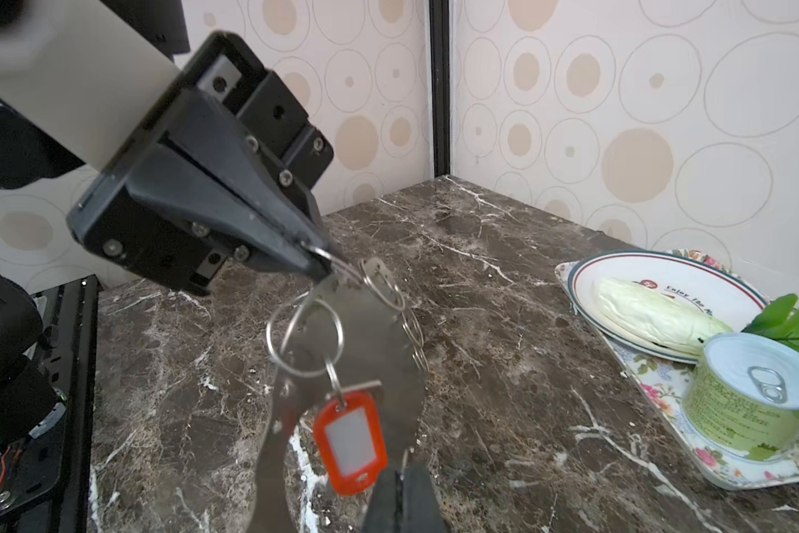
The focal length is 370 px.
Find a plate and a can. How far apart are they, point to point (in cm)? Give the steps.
Plate: at (694, 284), depth ≈ 45.7 cm
Can: at (757, 391), depth ≈ 27.6 cm
Offset in the image plane ≈ 11.8 cm
Depth offset = 45.7 - 27.6 = 18.1 cm
Distance = √(offset in the image plane² + depth offset²) = √(11.8² + 18.1²) = 21.6 cm
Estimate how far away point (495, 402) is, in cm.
36.2
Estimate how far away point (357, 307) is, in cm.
12.9
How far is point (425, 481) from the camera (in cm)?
8.5
